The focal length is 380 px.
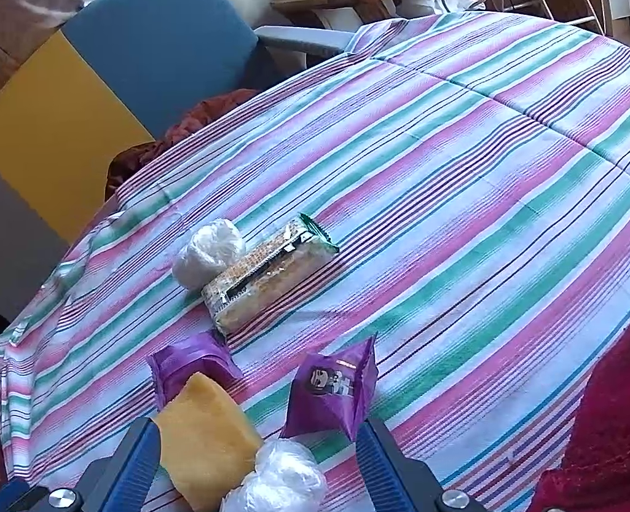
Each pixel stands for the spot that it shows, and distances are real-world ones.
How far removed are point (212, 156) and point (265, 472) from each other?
0.400 metres

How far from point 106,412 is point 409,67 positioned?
503mm

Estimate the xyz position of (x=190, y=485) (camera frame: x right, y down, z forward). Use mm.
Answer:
(-65, 123, 168)

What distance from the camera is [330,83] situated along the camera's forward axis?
0.468 metres

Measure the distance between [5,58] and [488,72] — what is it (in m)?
1.183

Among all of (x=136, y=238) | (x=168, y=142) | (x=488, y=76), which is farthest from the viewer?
(x=168, y=142)

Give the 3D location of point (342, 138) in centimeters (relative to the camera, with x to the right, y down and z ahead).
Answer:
(3.0, -12.1, 37.6)

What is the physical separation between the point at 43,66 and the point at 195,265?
0.877 meters

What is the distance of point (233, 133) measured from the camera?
0.475 metres

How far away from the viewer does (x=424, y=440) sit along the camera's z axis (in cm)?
16.9

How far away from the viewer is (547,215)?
223 mm

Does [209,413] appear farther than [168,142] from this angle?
No

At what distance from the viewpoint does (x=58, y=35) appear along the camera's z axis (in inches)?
27.20

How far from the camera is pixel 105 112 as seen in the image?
0.804 meters

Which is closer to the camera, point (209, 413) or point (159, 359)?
point (209, 413)

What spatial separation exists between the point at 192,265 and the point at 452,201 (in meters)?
0.211

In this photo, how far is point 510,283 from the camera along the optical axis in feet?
0.675

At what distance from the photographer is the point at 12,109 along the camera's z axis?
708mm

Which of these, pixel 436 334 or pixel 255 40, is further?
pixel 255 40

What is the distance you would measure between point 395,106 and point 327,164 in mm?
107

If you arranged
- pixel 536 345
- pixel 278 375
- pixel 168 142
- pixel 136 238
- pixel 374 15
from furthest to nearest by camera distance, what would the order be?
pixel 374 15 → pixel 168 142 → pixel 136 238 → pixel 278 375 → pixel 536 345

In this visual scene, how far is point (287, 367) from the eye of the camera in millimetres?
233

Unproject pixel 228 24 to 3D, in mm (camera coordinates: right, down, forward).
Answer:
(-190, -606, 826)
